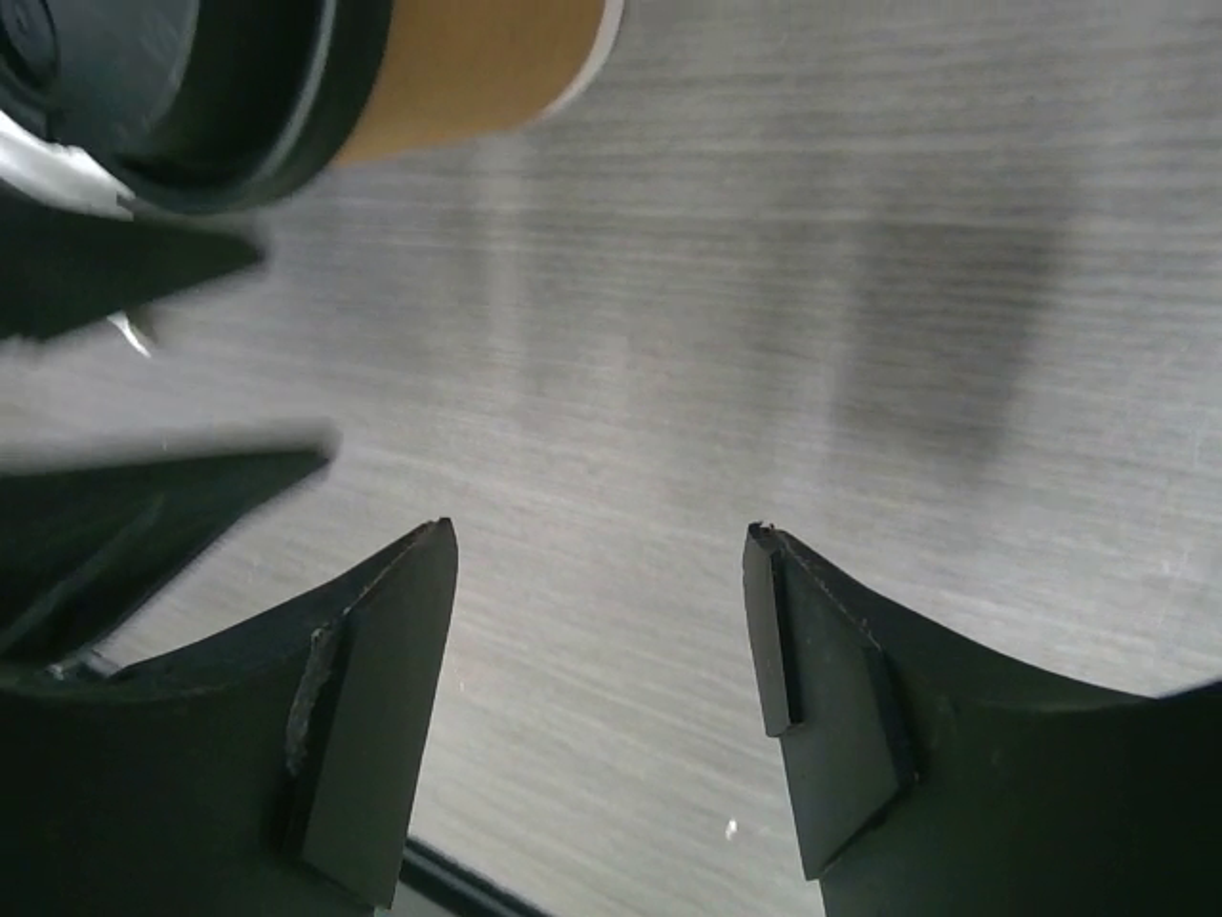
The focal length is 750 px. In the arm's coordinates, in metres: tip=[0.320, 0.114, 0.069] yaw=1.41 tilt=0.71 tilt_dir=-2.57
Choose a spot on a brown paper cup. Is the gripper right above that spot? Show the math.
Brown paper cup: at (472, 67)
Going straight down, the gripper lands at: (713, 459)
Offset right in the picture ≈ -0.026 m
Offset up in the picture ≈ 0.087 m
Picture right, in the arm's axes = (cos(yaw), sin(yaw)) = (cos(1.41), sin(1.41)) = (0.160, 0.987)
Picture up, in the arm's axes = (-sin(yaw), cos(yaw)) = (-0.987, 0.160)
Move = offset right * picture right + offset up * picture up = -0.026 * (0.160, 0.987) + 0.087 * (-0.987, 0.160) = (-0.090, -0.012) m
Goal = tip + move = (0.320, 0.114) + (-0.090, -0.012) = (0.230, 0.102) m
Distance to move = sqrt((-0.090)^2 + (-0.012)^2) = 0.091 m
Lined up (within 0.02 m)? 0.091 >= 0.02, so no
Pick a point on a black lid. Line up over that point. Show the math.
Black lid: at (214, 104)
Going straight down, the gripper lands at: (713, 459)
Offset right in the picture ≈ -0.037 m
Offset up in the picture ≈ 0.079 m
Picture right, in the arm's axes = (cos(yaw), sin(yaw)) = (cos(1.41), sin(1.41)) = (0.160, 0.987)
Picture up, in the arm's axes = (-sin(yaw), cos(yaw)) = (-0.987, 0.160)
Move = offset right * picture right + offset up * picture up = -0.037 * (0.160, 0.987) + 0.079 * (-0.987, 0.160) = (-0.084, -0.024) m
Goal = tip + move = (0.320, 0.114) + (-0.084, -0.024) = (0.236, 0.090) m
Distance to move = sqrt((-0.084)^2 + (-0.024)^2) = 0.087 m
Lined up to begin with (within 0.02 m)? 0.087 >= 0.02, so no
